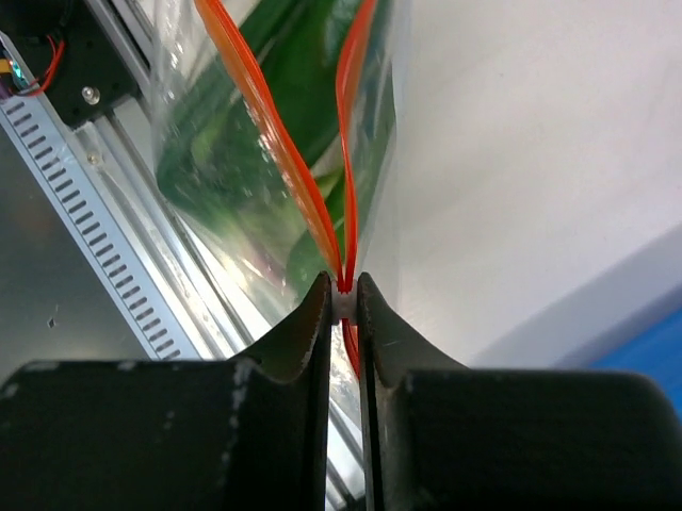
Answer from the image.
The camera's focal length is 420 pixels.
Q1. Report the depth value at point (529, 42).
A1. 36 cm

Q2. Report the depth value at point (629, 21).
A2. 36 cm

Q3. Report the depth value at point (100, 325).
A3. 37 cm

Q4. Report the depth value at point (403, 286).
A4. 37 cm

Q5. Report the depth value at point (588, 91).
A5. 36 cm

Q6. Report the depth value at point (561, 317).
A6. 38 cm

